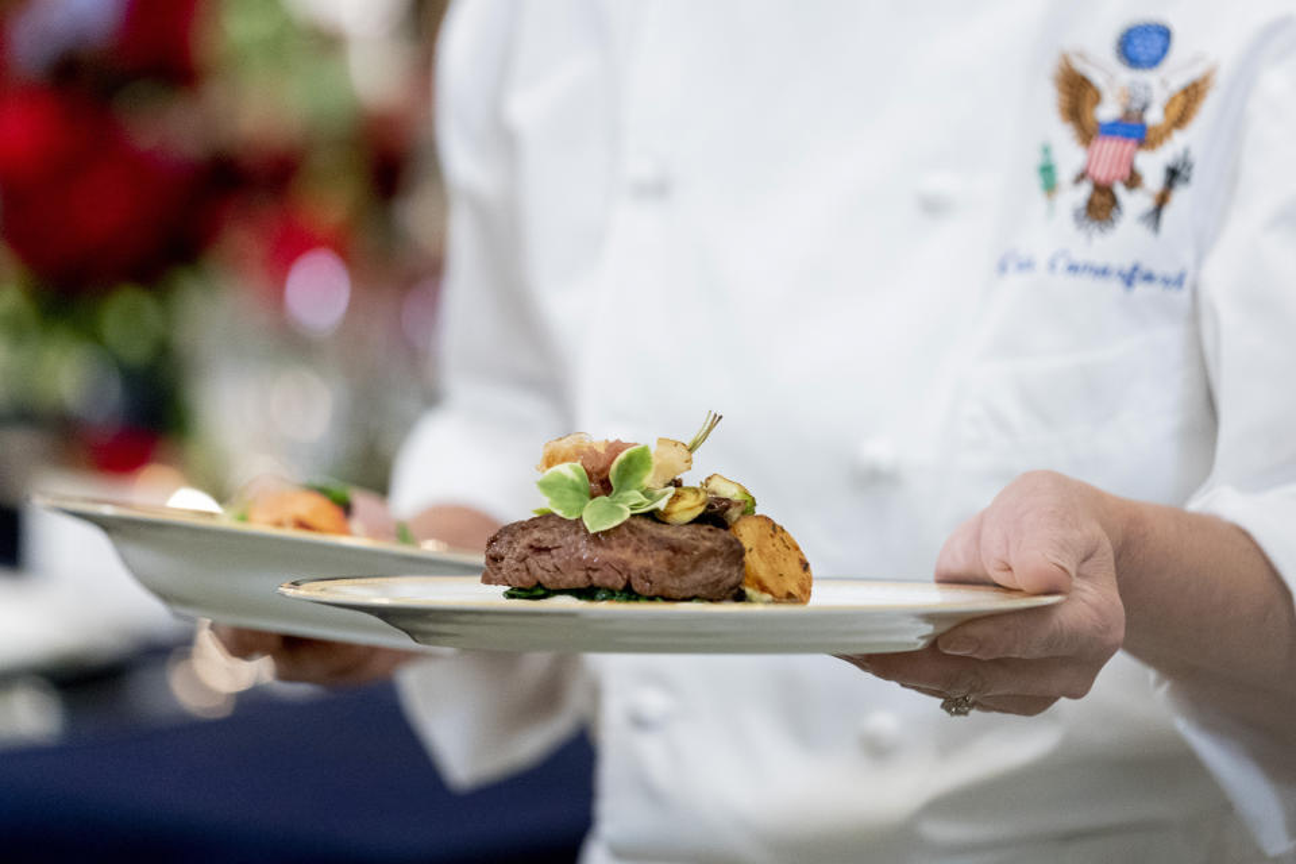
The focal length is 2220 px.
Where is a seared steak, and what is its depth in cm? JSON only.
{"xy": [617, 556], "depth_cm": 78.8}
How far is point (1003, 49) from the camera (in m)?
1.050
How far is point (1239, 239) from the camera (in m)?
0.945
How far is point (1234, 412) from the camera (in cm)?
93.8
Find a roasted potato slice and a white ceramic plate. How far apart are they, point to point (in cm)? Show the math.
Roasted potato slice: at (772, 560), depth ≈ 80.5 cm
White ceramic plate: at (668, 625), depth ≈ 71.4 cm
Offset in the image plane ≈ 4.2 cm
Depth offset = 80.5 − 71.4 = 9.1 cm
Total distance = √(offset in the image plane² + depth offset²) = √(4.2² + 9.1²) = 10.0 cm
